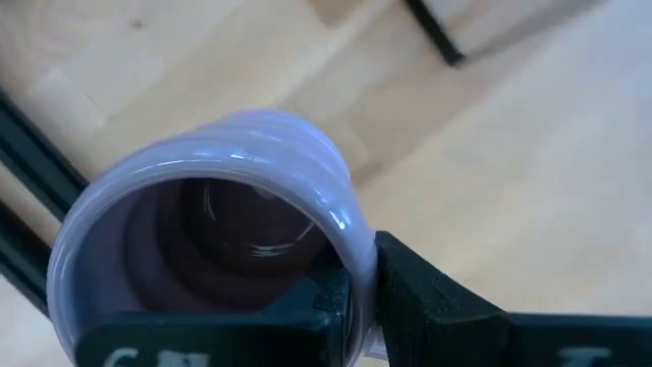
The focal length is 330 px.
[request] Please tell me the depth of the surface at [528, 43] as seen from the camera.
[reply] 216 millimeters
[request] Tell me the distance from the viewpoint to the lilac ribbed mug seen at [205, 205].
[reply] 133 millimeters
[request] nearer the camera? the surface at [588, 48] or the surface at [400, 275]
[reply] The surface at [400, 275]
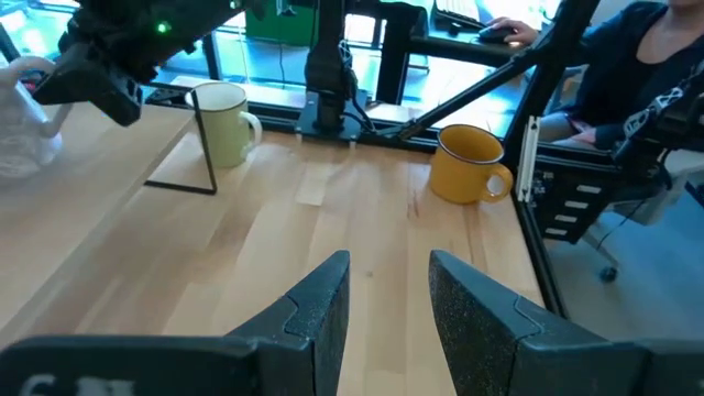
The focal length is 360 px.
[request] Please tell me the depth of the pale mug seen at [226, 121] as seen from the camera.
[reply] 562 millimeters
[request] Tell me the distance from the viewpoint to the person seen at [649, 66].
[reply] 1139 millimeters
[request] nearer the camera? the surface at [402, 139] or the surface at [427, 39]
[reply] The surface at [402, 139]
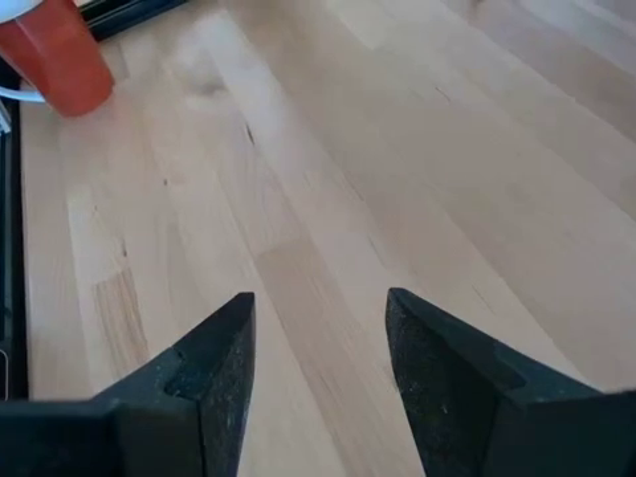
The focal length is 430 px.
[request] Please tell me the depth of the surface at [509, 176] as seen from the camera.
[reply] 330 millimeters
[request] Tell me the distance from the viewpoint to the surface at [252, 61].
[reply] 464 millimeters
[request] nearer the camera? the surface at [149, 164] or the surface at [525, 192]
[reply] The surface at [525, 192]
